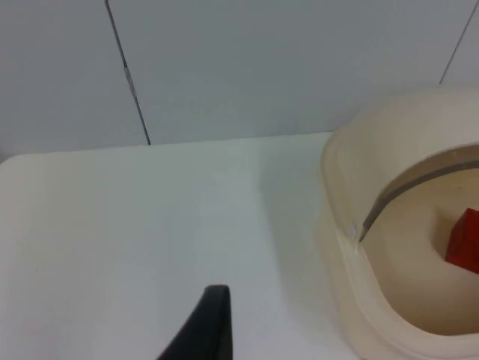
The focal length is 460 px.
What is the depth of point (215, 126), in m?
0.645
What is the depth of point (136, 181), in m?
0.630
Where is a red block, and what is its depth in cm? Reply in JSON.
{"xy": [462, 247], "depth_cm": 53.5}
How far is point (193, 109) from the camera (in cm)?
61.1
